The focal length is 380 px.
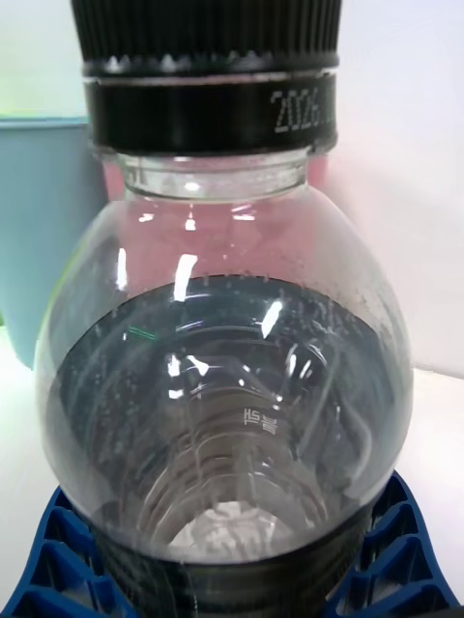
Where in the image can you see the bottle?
[226, 387]

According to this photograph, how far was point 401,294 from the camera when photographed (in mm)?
349

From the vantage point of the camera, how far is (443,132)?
0.936ft

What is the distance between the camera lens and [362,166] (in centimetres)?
31.9

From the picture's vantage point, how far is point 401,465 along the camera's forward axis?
0.27 metres

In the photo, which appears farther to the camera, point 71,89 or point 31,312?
point 71,89

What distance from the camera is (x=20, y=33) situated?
1.311 feet

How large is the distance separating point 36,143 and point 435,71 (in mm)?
293

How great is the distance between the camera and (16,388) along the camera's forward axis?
1.158 feet

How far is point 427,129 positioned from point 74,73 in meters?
0.35

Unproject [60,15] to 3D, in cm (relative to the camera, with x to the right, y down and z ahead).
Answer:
(-16.7, -29.6, 37.5)

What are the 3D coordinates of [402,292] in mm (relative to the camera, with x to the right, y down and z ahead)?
(160, -18, 348)

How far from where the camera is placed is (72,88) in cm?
40.3

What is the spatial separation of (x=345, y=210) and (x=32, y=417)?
32.7cm

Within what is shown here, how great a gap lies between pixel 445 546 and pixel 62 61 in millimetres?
532

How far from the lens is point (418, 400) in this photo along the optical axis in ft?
1.09

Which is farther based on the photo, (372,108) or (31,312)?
(31,312)
